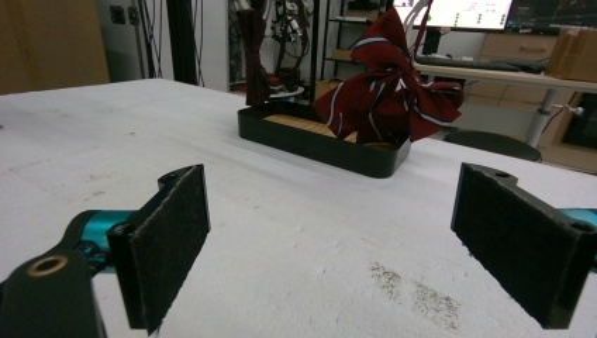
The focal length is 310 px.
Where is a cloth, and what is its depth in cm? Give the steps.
Position in the image: (385, 104)
Endpoints: (338, 137), (415, 70)
Size in the image = √((415 - 338)² + (137 - 70)²) = 102 px
Actual size ≈ 9.5 cm
Depth = focal length × actual size / size in the image = 310 × 9.5 / 102 = 28.9 cm
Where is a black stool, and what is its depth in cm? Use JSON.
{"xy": [492, 142], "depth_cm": 110.1}
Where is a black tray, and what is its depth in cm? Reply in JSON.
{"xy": [372, 161], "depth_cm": 29.4}
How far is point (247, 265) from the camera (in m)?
0.184
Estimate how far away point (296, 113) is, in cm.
42.6
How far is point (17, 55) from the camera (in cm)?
144.6
